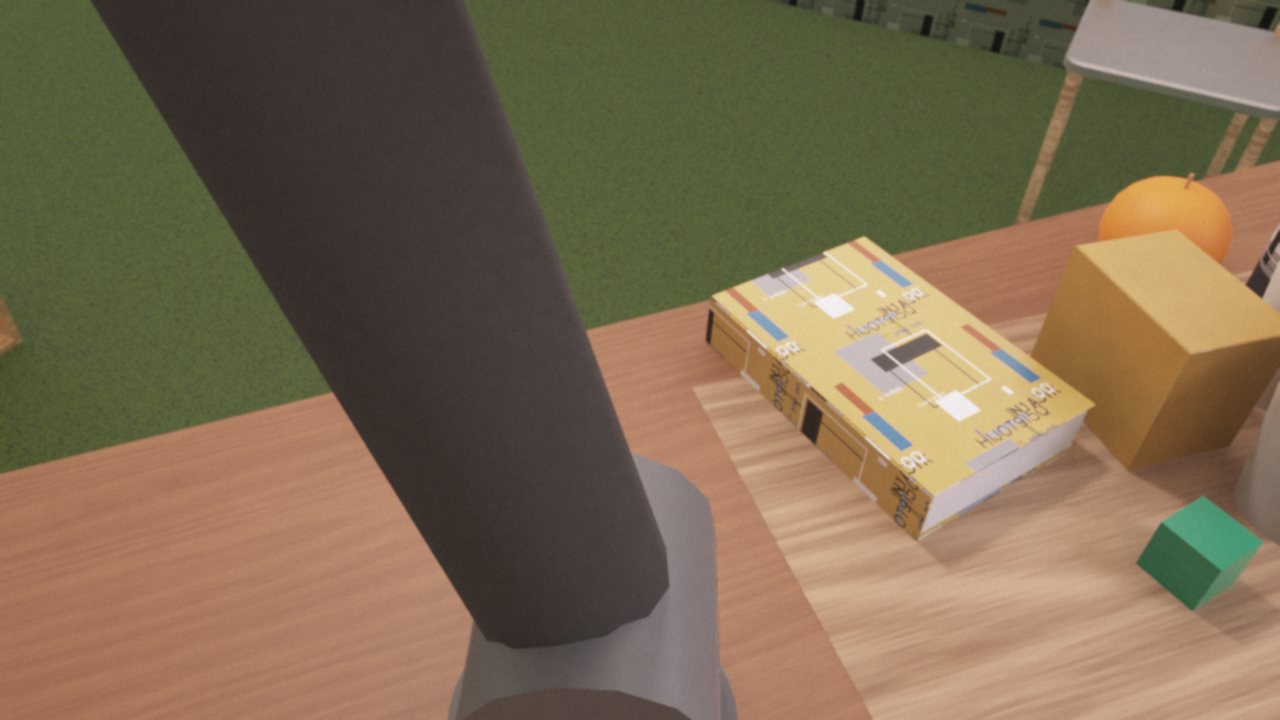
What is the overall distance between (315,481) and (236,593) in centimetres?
7.3

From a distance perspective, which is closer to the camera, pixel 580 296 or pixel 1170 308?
pixel 1170 308

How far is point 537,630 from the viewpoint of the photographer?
29.4 centimetres

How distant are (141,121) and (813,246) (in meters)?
1.80

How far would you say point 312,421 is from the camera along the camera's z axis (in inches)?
21.62

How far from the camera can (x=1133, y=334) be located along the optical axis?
20.62 inches

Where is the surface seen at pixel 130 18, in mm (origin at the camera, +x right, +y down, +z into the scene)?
(-91, -61, 177)

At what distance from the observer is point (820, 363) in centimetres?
55.0

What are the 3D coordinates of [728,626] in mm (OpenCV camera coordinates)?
(41, 124, 462)

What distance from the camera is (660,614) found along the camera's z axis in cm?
31.5

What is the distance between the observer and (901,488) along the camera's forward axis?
498 millimetres

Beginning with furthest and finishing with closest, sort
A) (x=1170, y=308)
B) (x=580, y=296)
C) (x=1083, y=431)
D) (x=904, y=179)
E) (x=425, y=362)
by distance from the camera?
1. (x=904, y=179)
2. (x=580, y=296)
3. (x=1083, y=431)
4. (x=1170, y=308)
5. (x=425, y=362)

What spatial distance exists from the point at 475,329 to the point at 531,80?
2.82 m

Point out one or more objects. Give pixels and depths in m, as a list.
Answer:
- book (895, 382): 0.541 m
- cube (1198, 552): 0.464 m

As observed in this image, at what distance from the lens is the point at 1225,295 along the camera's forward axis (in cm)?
52.6

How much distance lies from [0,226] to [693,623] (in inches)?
97.12

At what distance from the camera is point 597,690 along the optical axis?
0.29m

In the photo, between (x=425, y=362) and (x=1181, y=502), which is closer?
(x=425, y=362)
